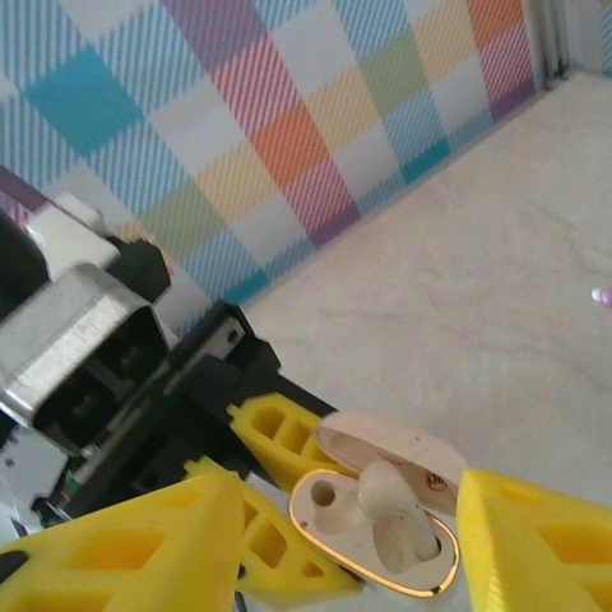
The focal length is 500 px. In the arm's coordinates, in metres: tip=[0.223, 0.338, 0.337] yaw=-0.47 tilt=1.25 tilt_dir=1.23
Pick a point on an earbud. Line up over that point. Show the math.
Earbud: pixel (385, 494)
Where the gripper would land: (428, 579)
Error right in the picture ≈ -0.003 m
Error up in the picture ≈ 0.014 m
Picture right, in the arm's axes = (cos(yaw), sin(yaw)) = (cos(-0.47), sin(-0.47)) = (0.892, -0.453)
Picture up, in the arm's axes = (-sin(yaw), cos(yaw)) = (0.453, 0.892)
Move = error right × picture right + error up × picture up = -0.003 × (0.892, -0.453) + 0.014 × (0.453, 0.892) = (0.004, 0.014) m
New position = tip + move = (0.223, 0.338) + (0.004, 0.014) = (0.227, 0.352) m
Distance to move = √(0.004² + 0.014²) = 0.015 m
Lined up to begin with (within 0.02 m)? 0.015 < 0.02, so yes
